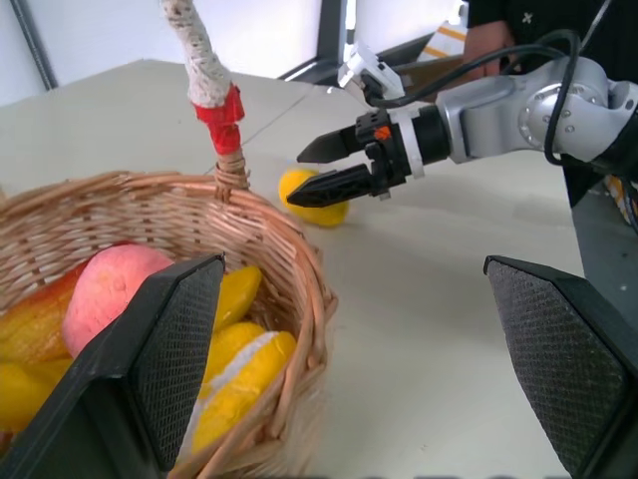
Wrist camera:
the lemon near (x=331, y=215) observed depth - 36.0 centimetres
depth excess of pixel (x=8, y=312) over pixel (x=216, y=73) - 3.8 centimetres
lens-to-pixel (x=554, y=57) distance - 28.4 centimetres
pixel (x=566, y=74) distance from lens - 26.5 centimetres
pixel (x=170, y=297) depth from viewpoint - 7.2 centimetres
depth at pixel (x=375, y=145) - 31.1 centimetres
